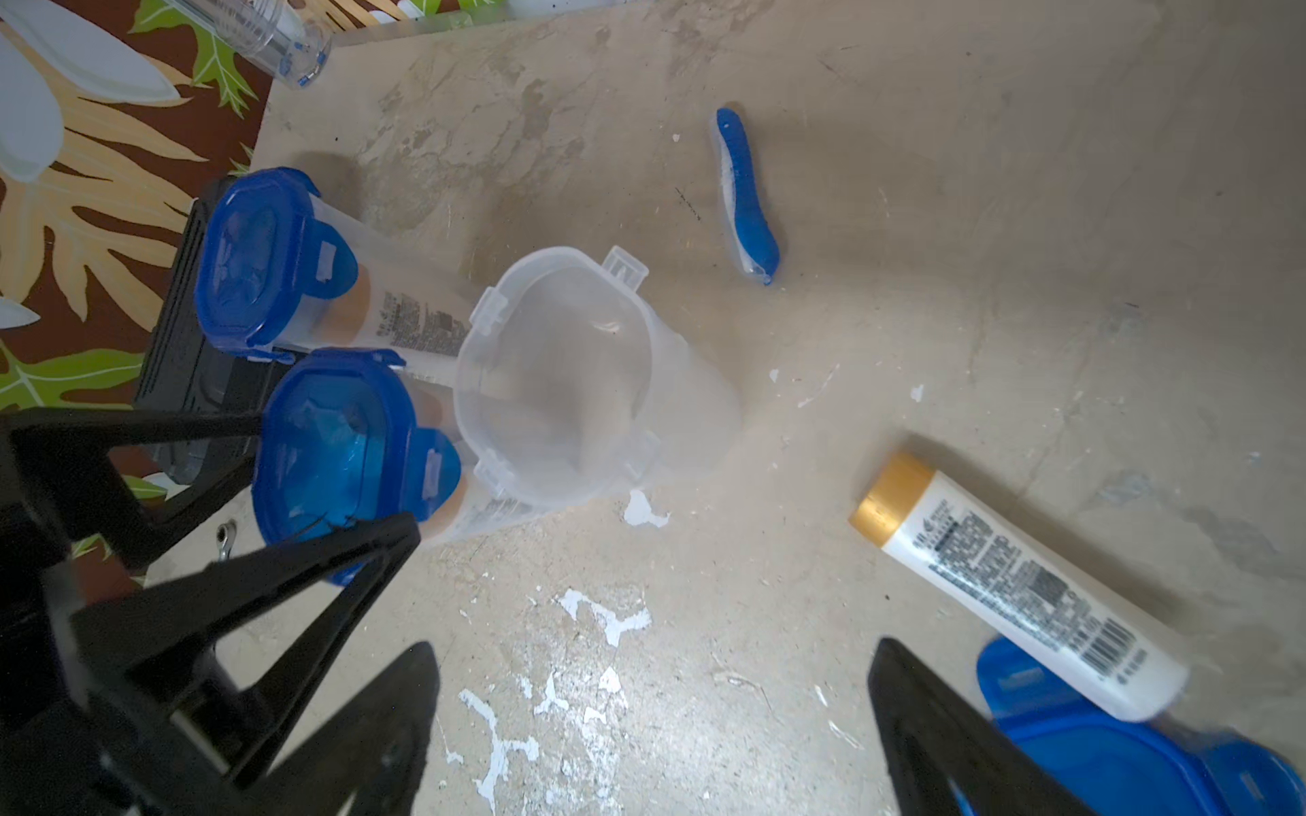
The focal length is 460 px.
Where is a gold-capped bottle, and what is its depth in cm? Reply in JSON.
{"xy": [1019, 579], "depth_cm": 18.9}
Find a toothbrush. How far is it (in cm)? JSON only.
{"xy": [745, 189], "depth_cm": 26.8}
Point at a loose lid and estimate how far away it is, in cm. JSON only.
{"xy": [1102, 756], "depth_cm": 18.8}
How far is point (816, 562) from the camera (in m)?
0.242
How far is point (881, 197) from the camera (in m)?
0.250
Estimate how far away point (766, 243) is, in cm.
25.9
